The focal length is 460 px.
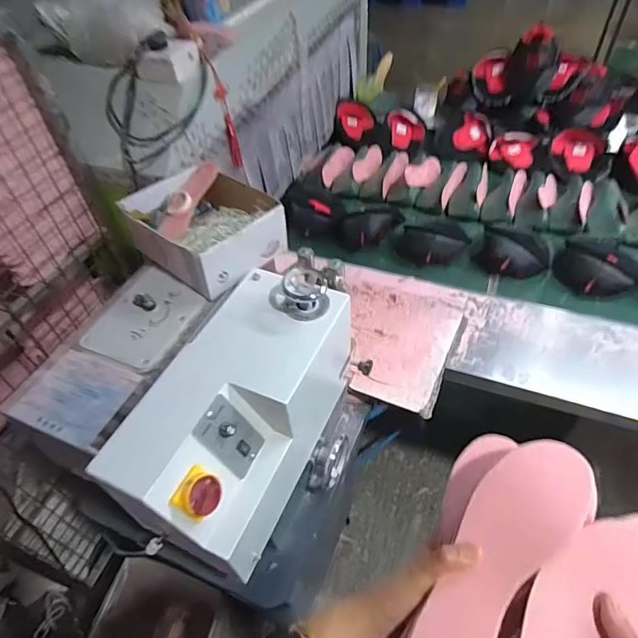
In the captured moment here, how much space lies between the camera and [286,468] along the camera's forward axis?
0.644m

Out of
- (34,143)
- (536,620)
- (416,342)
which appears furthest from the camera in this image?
(416,342)

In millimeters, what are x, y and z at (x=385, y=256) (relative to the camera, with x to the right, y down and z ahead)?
(174, -163, 1188)

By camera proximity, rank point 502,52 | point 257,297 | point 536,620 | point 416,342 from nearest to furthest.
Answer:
point 536,620 < point 257,297 < point 416,342 < point 502,52

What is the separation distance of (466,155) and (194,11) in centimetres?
84.9

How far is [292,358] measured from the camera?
25.94 inches

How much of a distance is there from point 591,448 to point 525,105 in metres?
1.114

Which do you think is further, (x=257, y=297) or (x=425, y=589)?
(x=257, y=297)

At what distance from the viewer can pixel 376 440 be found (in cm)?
153.9

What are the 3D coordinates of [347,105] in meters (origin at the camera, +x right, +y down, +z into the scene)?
(0.102, -0.766, 1.636)

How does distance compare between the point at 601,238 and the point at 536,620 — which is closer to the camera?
the point at 536,620

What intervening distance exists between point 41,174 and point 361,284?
26.56 inches

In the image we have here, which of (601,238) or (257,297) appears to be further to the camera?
(601,238)

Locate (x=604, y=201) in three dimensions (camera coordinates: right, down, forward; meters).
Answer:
(0.788, -0.324, 1.255)

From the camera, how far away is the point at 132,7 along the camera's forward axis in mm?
839

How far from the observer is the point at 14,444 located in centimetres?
122.0

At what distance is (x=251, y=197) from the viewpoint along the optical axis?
0.801 meters

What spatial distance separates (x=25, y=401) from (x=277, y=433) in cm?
33.8

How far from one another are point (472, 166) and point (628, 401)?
2.678 feet

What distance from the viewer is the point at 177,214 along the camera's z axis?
0.798 metres

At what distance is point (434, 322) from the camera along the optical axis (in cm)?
100.1

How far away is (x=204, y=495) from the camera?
1.757 ft

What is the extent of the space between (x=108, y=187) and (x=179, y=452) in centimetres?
64.9
